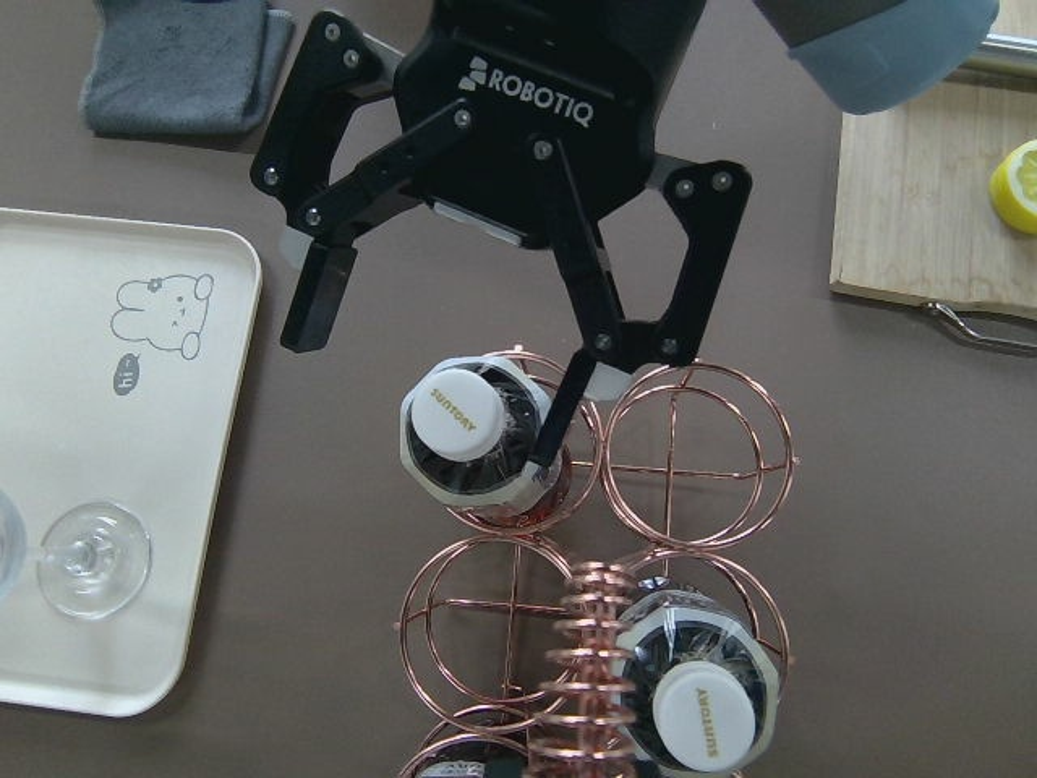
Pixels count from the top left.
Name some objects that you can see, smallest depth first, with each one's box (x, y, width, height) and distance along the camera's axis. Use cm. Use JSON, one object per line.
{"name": "copper wire bottle rack", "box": [399, 361, 400, 417], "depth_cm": 44.9}
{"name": "clear wine glass", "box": [0, 491, 151, 130], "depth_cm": 45.7}
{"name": "yellow lemon", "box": [990, 139, 47, 96], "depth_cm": 47.9}
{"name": "white tray", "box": [0, 209, 261, 507], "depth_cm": 49.4}
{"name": "wooden cutting board", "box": [830, 0, 207, 319], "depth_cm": 49.7}
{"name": "gray cloth", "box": [79, 0, 214, 135], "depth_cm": 53.7}

